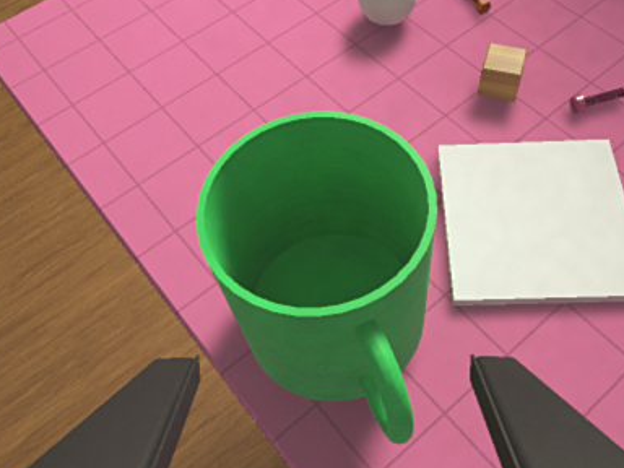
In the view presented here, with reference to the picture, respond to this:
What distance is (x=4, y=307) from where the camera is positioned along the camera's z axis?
123.7 cm

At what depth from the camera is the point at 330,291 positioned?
1.113 ft

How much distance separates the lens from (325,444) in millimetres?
306

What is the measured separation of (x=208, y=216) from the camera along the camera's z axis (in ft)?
0.850

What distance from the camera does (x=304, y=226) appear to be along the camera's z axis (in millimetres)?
343

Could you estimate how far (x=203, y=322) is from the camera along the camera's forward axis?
0.342m

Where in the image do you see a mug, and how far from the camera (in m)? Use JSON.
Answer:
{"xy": [325, 247], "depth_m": 0.352}

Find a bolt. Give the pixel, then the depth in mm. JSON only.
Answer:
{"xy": [584, 103], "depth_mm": 376}

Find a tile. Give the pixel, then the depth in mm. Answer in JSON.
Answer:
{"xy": [538, 225], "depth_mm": 343}

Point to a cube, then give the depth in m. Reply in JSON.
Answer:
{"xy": [502, 72], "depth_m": 0.377}

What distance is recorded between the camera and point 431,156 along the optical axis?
1.247ft

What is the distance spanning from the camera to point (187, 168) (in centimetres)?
39.3
